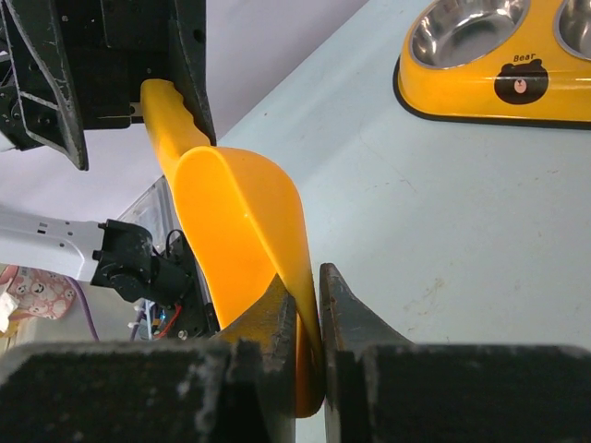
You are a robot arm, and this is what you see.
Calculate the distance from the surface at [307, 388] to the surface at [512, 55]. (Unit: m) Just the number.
0.427
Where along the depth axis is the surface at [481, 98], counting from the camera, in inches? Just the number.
16.7
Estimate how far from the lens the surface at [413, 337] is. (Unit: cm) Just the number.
37.6
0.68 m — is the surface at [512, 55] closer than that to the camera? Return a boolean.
true
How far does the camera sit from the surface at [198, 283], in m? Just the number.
0.599
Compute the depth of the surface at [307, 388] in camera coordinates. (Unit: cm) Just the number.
10.4
